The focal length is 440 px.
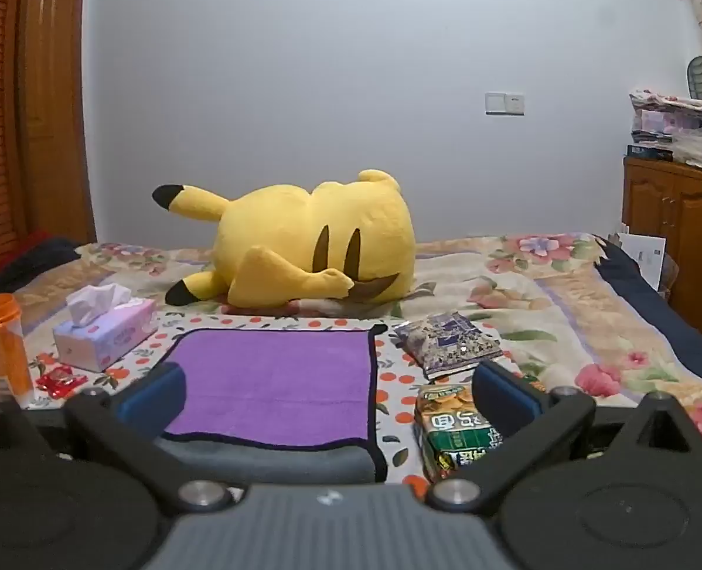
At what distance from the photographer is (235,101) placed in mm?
1732

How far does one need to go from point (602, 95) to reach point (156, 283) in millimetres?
1891

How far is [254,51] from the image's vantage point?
165.3 cm

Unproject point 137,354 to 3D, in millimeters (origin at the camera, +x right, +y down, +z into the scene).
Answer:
(-315, 106, 585)

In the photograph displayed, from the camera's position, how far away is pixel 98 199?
1.935 metres

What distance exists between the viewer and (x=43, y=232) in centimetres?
96.3

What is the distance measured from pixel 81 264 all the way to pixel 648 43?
2400 millimetres

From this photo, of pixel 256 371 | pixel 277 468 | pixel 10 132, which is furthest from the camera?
pixel 10 132

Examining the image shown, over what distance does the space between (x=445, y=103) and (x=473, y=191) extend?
389mm

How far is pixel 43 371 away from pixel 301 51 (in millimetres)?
1615

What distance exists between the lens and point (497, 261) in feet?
3.285

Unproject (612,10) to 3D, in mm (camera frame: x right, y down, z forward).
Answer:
(1224, -1231, 1419)

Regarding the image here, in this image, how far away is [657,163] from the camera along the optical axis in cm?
135.8

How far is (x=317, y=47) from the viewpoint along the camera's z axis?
5.359 ft

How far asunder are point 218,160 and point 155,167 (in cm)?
33.4

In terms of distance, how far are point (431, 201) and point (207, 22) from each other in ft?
4.250

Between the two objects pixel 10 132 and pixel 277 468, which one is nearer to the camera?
pixel 277 468

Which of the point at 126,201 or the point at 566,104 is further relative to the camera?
the point at 126,201

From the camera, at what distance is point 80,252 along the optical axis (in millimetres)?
1035

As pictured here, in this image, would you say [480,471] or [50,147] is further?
[50,147]

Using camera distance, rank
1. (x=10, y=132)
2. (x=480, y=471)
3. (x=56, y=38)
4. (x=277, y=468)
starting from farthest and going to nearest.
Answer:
(x=56, y=38), (x=10, y=132), (x=277, y=468), (x=480, y=471)

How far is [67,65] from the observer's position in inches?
61.50

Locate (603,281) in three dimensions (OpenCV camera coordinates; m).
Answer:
(0.567, -0.002, 0.855)
